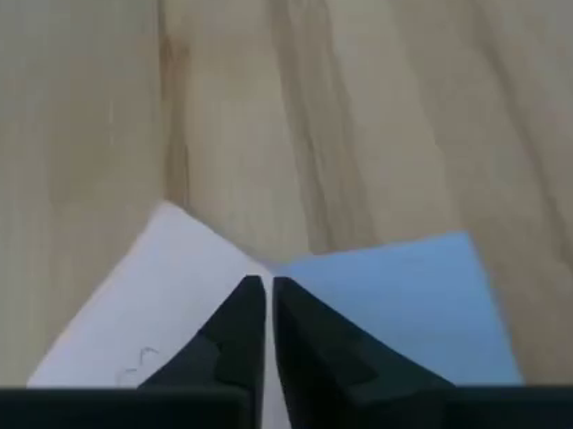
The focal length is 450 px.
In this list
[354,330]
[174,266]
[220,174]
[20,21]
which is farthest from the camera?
[20,21]

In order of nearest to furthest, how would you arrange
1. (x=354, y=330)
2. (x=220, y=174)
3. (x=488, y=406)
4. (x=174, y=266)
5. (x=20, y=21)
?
1. (x=488, y=406)
2. (x=354, y=330)
3. (x=174, y=266)
4. (x=220, y=174)
5. (x=20, y=21)

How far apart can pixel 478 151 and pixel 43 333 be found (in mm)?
158

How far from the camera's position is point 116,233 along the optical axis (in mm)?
155

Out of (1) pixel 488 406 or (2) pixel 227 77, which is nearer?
(1) pixel 488 406

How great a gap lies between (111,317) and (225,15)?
133 millimetres

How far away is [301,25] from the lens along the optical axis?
18.2 cm

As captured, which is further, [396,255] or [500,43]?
[500,43]

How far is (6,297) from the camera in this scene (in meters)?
0.151

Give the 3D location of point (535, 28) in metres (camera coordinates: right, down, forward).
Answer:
(0.086, -0.065, 0.168)

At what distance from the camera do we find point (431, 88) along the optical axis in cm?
16.4

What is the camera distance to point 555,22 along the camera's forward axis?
0.552ft

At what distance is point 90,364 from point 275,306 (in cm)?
6.9

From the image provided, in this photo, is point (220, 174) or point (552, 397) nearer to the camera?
point (552, 397)

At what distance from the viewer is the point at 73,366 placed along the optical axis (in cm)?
12.8

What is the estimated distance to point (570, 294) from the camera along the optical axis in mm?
134

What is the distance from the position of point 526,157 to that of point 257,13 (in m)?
0.116

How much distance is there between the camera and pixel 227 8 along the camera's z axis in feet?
0.624

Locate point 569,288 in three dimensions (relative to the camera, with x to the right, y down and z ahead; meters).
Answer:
(0.078, 0.021, 0.134)

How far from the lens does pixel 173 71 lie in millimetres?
181

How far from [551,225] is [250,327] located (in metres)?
0.107

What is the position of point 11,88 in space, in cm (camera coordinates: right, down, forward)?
(-12.5, -5.7, 18.9)

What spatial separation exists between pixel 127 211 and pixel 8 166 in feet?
0.204
